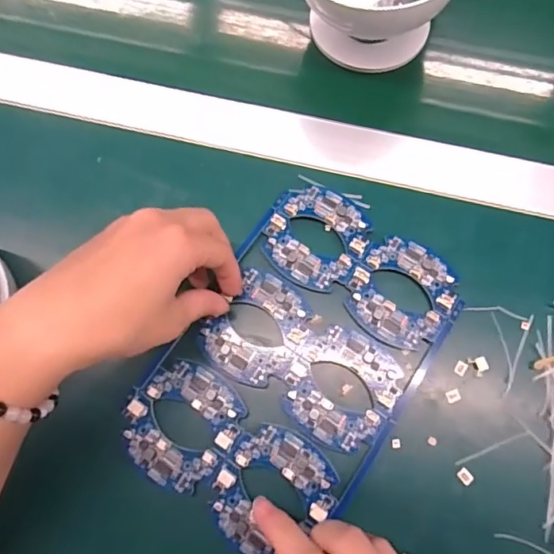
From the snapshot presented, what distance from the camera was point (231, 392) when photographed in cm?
30.4

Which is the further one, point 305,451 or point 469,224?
point 469,224

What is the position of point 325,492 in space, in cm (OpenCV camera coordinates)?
(2.7, 11.9, 28.6)

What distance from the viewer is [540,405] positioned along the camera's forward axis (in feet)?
0.960

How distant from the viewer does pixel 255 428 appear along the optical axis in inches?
11.74

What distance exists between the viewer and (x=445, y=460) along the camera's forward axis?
291 mm

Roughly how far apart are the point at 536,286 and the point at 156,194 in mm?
261

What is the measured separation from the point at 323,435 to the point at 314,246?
115 mm

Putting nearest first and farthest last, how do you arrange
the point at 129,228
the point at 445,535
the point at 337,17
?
the point at 129,228, the point at 445,535, the point at 337,17

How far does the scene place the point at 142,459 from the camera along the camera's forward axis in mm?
298

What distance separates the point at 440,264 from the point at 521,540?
0.521 feet

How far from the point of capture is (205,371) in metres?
0.308

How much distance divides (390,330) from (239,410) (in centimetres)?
10.2

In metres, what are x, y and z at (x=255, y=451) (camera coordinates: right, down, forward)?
(-0.011, 0.098, 0.294)

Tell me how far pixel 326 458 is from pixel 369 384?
0.156 feet

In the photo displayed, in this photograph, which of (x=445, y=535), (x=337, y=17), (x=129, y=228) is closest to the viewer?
(x=129, y=228)

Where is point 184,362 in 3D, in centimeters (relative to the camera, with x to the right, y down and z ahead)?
(-5.5, 5.0, 31.1)

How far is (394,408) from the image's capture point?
295mm

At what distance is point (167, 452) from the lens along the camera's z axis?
29.8 centimetres

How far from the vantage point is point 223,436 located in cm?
29.2

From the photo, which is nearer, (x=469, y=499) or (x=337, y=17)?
(x=469, y=499)

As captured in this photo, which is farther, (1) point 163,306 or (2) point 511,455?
(2) point 511,455
